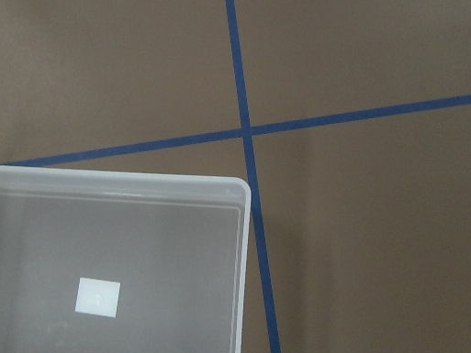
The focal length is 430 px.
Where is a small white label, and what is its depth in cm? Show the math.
Location: (96, 299)
Edges: (77, 294), (118, 300)
Apparent size = sqrt((118 - 77)^2 + (300 - 294)^2) = 41 px
Real size: about 4.6 cm
Distance = focal length * real size / apparent size = 430 * 4.6 / 41 = 48.2 cm
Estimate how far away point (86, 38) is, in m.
0.512
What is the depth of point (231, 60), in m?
0.486
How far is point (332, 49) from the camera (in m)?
0.475
